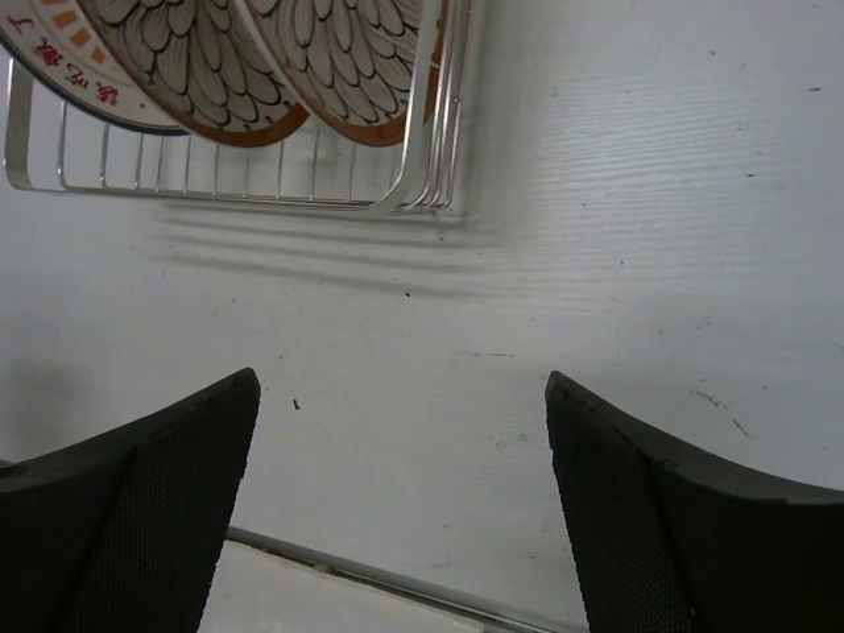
If only the left half of the picture were kept, would the part of the small plate at (48,36) be cropped out?
Answer: No
If I add a logo on one half, which half makes it overlap the part of the small plate at (48,36), right or left?
Answer: Left
